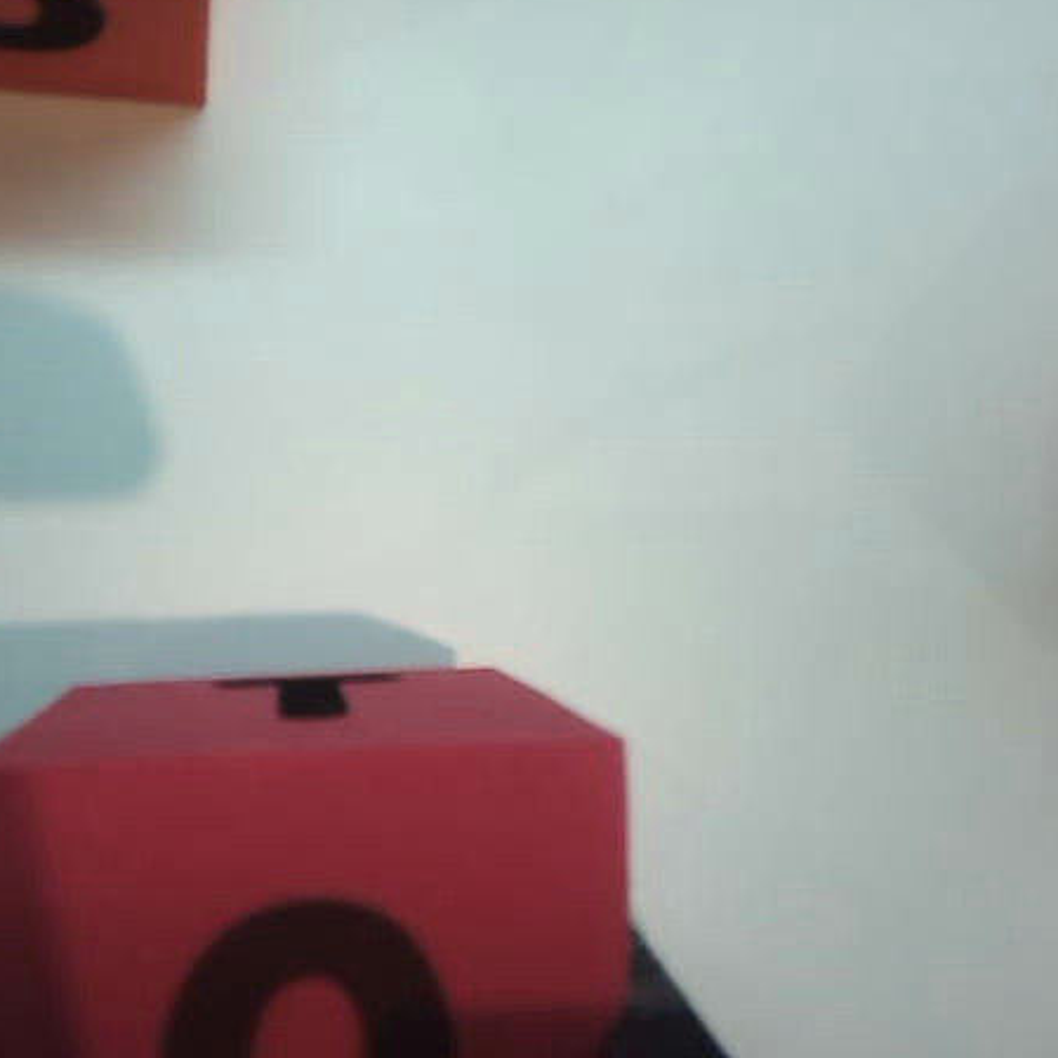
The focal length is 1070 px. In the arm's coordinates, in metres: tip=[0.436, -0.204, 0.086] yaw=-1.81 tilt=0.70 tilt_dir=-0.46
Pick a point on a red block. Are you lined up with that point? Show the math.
Red block: pixel (314, 868)
Spot straight below the gripper: (316, 924)
Error right in the image ≈ -0.002 m
Error up in the image ≈ 0.008 m
Image right, in the arm's axes = (cos(yaw), sin(yaw)) = (cos(-1.81), sin(-1.81)) = (-0.237, -0.972)
Image up, in the arm's axes = (-sin(yaw), cos(yaw)) = (0.972, -0.237)
Move = error right × image right + error up × image up = -0.002 × (-0.237, -0.972) + 0.008 × (0.972, -0.237) = (0.008, 0.000) m
New position = tip + move = (0.436, -0.204) + (0.008, 0.000) = (0.444, -0.204) m
Length of the move = √(0.008² + 0.000²) = 0.008 m
Lined up (within 0.02 m)? 0.008 < 0.02, so yes
